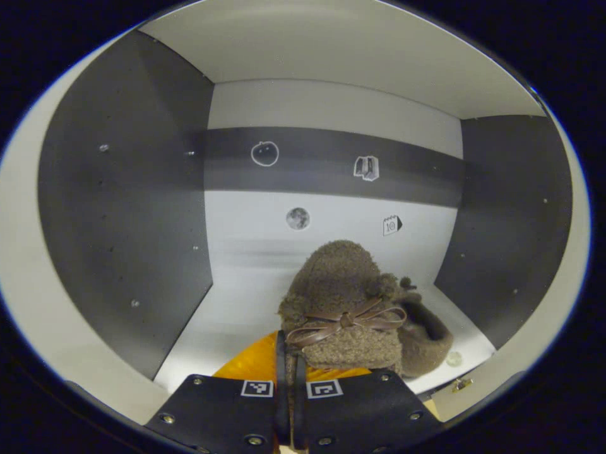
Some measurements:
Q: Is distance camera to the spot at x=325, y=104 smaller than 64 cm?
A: Yes.
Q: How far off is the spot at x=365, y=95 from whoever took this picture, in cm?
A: Roughly 26.9 cm.
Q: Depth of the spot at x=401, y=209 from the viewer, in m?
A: Its depth is about 0.347 m.
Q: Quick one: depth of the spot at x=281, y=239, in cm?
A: Its depth is about 34.8 cm.
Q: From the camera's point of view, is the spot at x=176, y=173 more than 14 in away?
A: No.
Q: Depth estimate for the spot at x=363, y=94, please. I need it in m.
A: 0.268 m.
